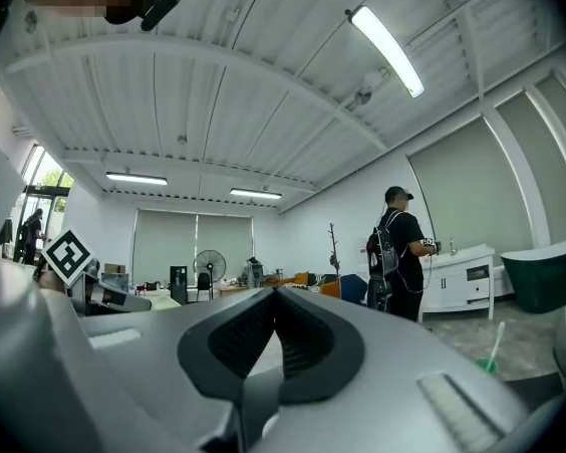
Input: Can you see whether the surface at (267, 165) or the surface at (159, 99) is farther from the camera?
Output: the surface at (267, 165)
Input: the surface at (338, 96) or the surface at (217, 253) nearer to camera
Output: the surface at (338, 96)
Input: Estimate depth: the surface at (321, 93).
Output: roughly 1.32 metres
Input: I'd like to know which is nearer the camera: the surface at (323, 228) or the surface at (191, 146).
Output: the surface at (191, 146)
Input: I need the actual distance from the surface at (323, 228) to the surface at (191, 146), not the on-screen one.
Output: roughly 3.24 metres
